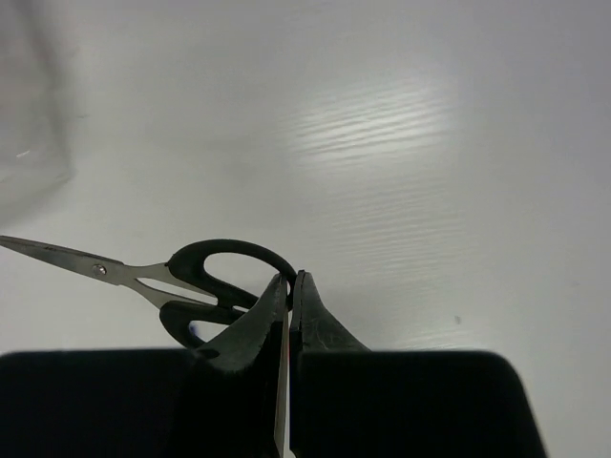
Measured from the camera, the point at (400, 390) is 3 centimetres away.
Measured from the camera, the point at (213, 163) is 29 centimetres away.
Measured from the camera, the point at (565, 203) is 26 centimetres away.
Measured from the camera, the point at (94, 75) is 30 centimetres away.
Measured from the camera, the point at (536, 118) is 26 centimetres away.
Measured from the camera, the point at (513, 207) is 27 centimetres away.
